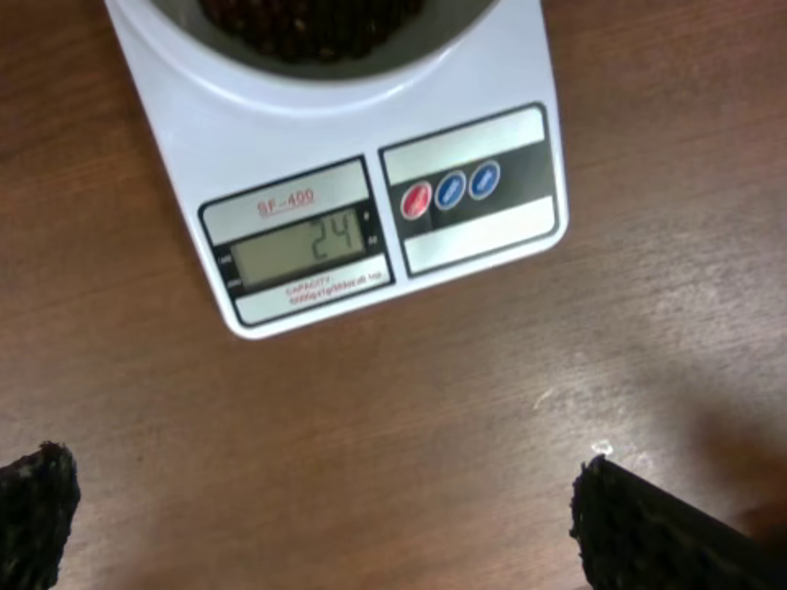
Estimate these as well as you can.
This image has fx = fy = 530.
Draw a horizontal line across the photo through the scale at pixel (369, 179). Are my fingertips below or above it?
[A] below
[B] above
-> A
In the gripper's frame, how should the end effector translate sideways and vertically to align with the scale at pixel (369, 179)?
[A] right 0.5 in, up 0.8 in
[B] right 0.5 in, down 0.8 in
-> A
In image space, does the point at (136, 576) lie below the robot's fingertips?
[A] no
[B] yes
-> B
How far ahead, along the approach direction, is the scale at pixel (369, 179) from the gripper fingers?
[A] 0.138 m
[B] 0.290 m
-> A
